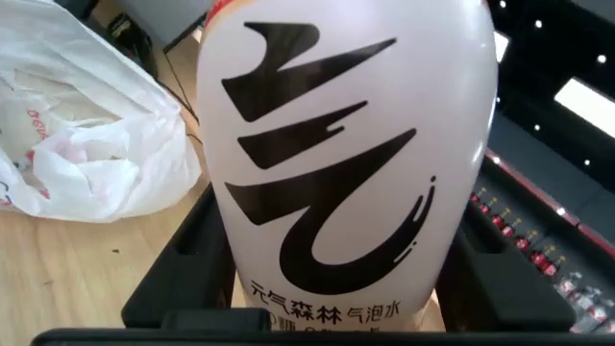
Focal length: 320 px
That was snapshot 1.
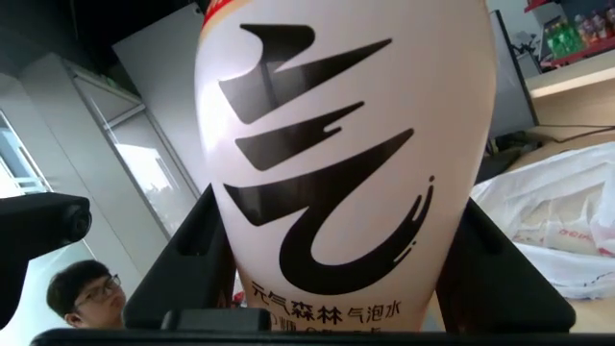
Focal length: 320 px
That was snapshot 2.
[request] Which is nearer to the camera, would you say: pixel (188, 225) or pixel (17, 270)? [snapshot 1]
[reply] Pretty sure it's pixel (188, 225).
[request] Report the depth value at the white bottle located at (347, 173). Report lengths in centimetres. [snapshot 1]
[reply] 6.1 centimeters.
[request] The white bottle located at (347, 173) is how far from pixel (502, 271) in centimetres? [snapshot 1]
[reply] My estimate is 4.5 centimeters.
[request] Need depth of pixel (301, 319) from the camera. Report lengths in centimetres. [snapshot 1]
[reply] Pixel (301, 319) sits about 8.0 centimeters away.
